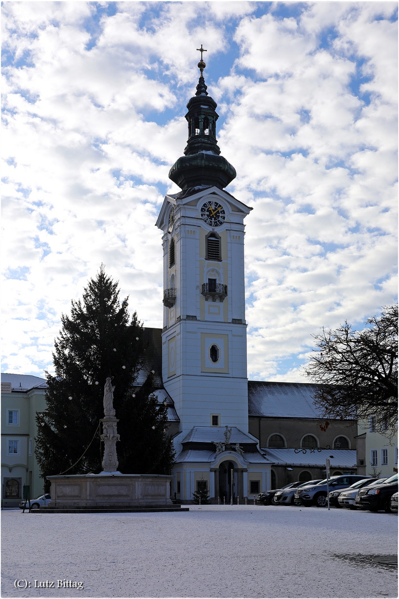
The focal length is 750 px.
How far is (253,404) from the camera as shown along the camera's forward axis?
65875 millimetres

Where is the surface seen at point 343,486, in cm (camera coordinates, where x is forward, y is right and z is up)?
(3231, 619, -806)

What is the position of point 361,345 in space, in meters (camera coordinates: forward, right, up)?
(15.69, 3.39, -0.96)

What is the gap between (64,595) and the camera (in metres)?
8.29

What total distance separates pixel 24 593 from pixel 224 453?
49263 millimetres

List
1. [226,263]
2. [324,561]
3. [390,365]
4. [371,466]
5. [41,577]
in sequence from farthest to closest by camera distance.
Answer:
[226,263] → [371,466] → [390,365] → [324,561] → [41,577]

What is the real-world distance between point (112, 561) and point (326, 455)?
2176 inches

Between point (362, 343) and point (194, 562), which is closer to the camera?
point (194, 562)

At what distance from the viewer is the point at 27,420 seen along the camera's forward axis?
214 feet

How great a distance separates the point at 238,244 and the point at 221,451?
18.1 meters

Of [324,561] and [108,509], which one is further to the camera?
[108,509]

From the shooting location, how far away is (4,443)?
6091 centimetres

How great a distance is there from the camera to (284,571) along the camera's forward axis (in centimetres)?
999

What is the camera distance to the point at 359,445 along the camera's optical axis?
56562 millimetres

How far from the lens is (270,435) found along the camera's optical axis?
64875 mm

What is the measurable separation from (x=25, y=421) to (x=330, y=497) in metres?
39.3

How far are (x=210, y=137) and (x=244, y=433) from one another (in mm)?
26166

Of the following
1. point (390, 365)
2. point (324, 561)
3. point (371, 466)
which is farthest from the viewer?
point (371, 466)

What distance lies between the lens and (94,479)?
27188mm

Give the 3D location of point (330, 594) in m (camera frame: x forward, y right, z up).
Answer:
(8.34, 1.46, -3.28)

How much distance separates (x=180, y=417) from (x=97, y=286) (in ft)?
70.4

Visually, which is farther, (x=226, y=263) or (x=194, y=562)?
(x=226, y=263)

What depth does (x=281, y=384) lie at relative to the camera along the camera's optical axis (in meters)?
69.8
